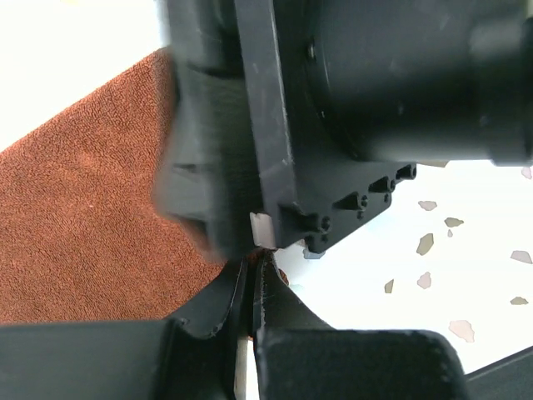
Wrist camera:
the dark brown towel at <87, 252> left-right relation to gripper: Left
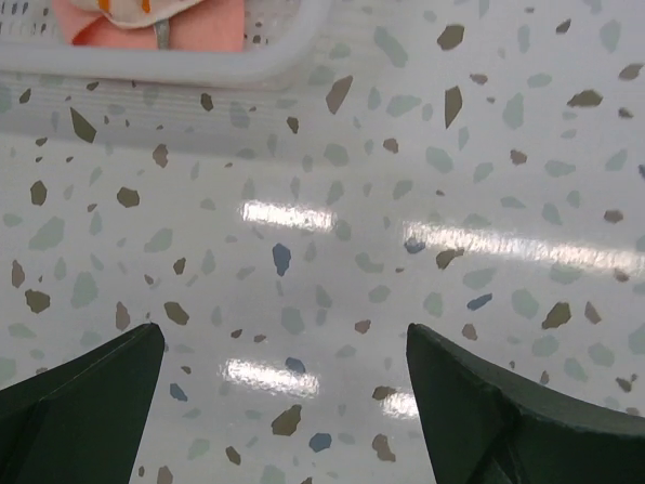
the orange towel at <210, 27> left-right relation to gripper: Left
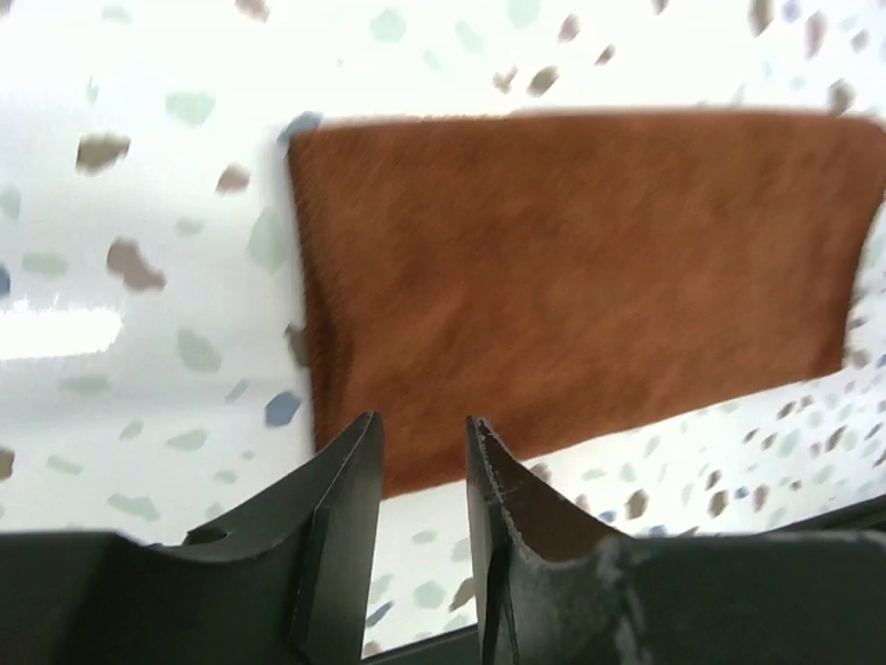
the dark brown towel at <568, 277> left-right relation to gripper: Right
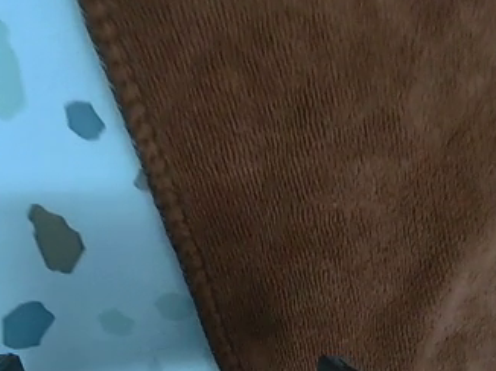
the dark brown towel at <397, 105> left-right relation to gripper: Right
